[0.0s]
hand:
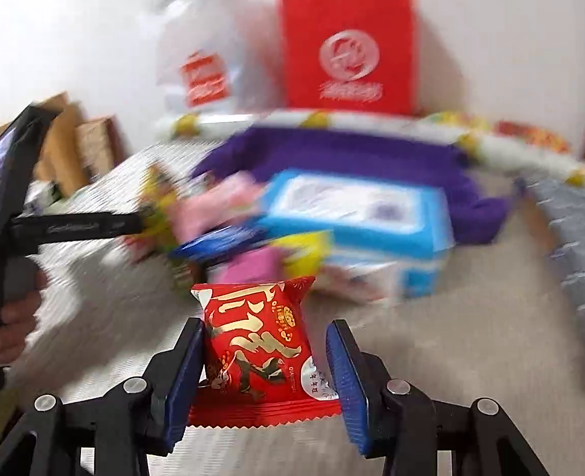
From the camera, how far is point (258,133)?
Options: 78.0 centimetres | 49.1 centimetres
49.1 centimetres
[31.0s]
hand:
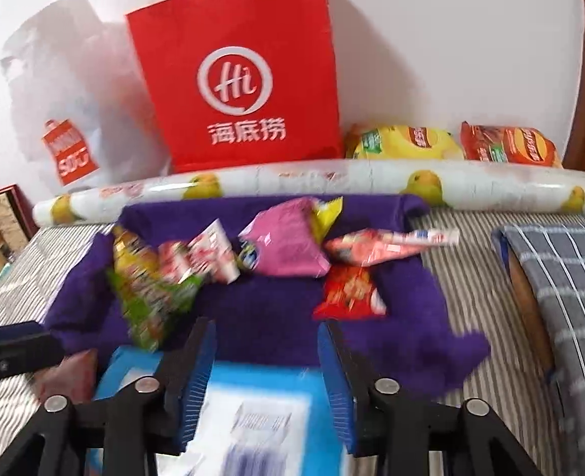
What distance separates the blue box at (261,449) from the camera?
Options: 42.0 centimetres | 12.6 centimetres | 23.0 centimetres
12.6 centimetres
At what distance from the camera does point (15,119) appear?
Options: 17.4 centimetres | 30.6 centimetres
30.6 centimetres
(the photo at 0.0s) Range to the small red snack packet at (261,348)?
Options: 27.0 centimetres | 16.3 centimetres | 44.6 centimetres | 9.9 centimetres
9.9 centimetres
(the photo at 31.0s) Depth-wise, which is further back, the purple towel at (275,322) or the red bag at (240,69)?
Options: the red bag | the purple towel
the red bag
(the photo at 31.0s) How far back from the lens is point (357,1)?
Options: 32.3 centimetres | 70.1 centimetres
32.3 centimetres
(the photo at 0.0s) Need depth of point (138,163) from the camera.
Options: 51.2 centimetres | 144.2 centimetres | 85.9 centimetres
51.2 centimetres
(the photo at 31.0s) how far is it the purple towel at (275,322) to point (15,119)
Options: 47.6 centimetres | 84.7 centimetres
47.6 centimetres
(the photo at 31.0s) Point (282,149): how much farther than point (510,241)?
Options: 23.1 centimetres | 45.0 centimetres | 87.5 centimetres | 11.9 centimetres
11.9 centimetres
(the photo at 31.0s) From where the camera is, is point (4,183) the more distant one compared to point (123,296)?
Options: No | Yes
Yes
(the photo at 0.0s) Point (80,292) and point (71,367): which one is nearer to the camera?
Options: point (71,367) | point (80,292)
point (71,367)
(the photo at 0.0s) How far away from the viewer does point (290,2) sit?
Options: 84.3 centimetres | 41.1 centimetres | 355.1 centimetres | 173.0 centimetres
41.1 centimetres
